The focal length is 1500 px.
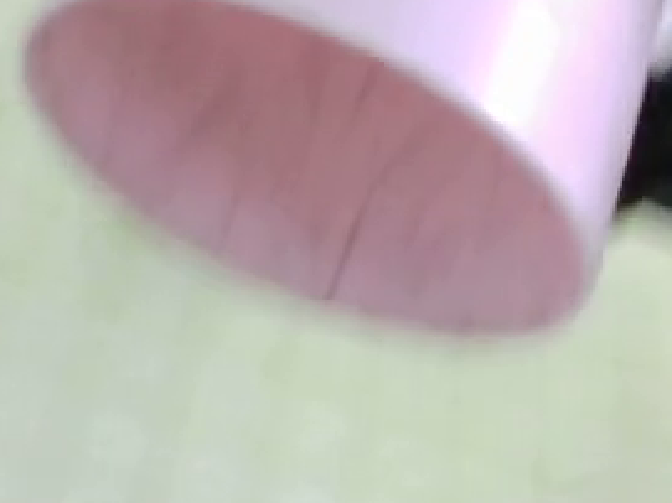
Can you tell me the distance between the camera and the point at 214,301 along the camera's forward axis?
563 millimetres

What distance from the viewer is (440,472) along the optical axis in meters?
0.541

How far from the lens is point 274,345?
1.829 ft

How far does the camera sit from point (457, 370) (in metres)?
0.581

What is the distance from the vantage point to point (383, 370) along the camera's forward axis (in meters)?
0.568
